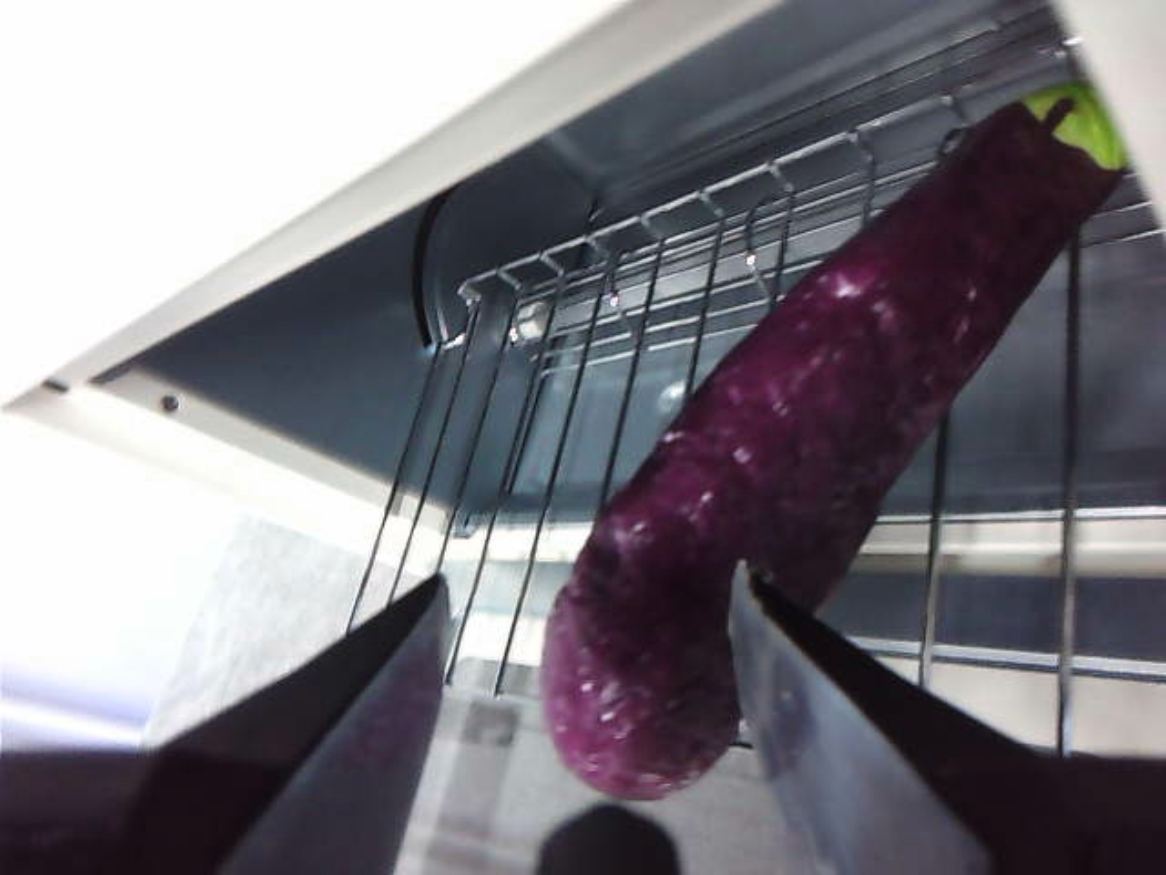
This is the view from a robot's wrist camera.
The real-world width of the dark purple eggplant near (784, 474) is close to 4 centimeters.
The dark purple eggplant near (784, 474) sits 14 centimeters from the camera.
